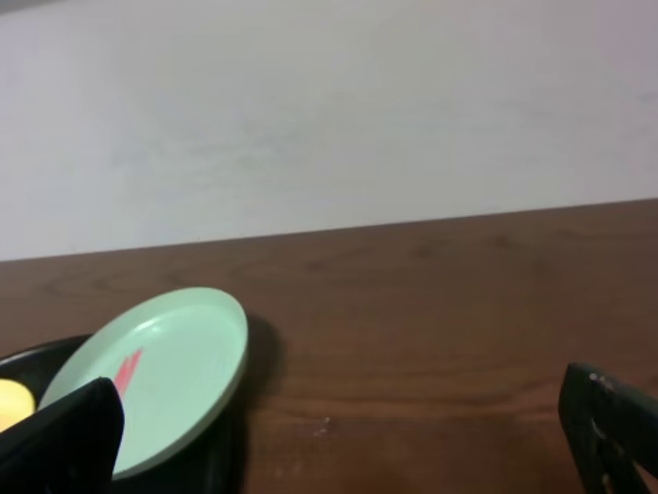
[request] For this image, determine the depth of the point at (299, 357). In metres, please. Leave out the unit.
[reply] 0.407
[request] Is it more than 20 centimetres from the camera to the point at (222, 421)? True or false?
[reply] True
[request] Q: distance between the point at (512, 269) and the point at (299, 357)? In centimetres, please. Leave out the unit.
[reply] 24.8
